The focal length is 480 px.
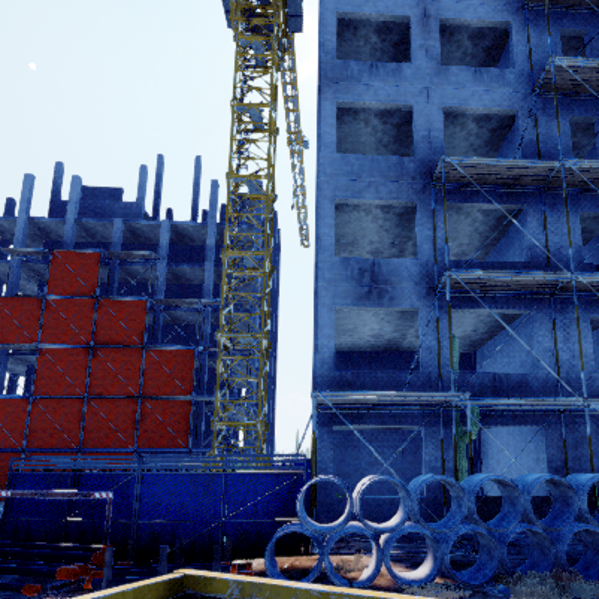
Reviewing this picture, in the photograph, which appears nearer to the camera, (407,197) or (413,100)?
(407,197)

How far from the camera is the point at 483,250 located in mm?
21635

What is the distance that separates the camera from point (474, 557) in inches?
432

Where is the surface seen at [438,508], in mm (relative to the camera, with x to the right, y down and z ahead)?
(4330, 6531, 13709)

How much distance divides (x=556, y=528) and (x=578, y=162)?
1202 centimetres

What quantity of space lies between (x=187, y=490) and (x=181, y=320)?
113 ft

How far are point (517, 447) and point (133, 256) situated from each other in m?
35.1

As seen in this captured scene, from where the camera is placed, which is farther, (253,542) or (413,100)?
(413,100)

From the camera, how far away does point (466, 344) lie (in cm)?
2195

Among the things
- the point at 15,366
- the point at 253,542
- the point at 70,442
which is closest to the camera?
the point at 253,542

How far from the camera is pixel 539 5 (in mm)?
19800

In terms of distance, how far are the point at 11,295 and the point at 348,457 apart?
34.4 metres

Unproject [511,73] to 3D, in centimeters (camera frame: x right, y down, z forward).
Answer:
(830, -857, 1906)

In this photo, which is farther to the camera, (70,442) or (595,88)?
(70,442)

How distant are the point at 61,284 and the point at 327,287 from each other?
31692 mm

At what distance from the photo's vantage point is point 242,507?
11134mm

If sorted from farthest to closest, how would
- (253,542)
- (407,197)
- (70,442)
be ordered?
(70,442) > (407,197) > (253,542)

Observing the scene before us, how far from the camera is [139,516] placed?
11.2m

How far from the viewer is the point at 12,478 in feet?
42.8

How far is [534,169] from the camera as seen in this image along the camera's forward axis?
53.2 ft

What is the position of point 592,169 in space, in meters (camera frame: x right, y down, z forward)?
(10.01, -4.37, 15.96)

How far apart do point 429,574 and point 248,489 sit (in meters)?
4.65

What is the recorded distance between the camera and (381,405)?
14.3 metres
